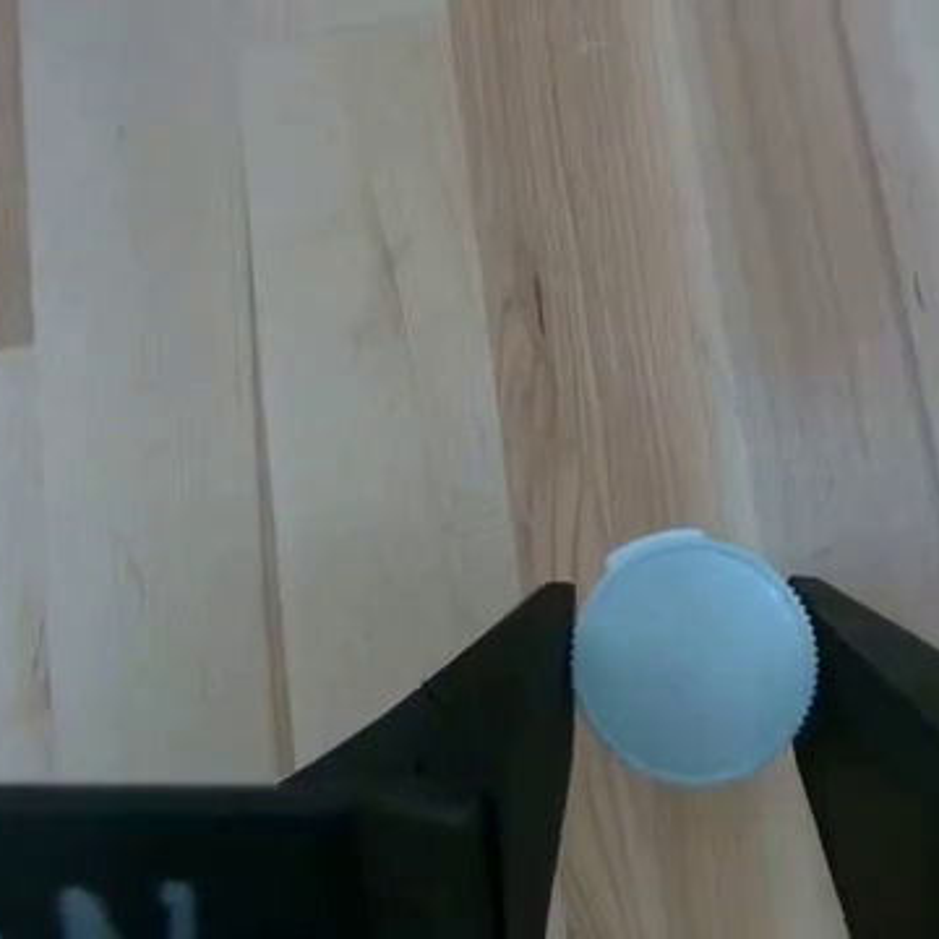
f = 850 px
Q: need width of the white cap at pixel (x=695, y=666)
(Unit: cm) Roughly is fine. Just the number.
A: 3
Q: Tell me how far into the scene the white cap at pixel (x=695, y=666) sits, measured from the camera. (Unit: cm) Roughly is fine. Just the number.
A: 9
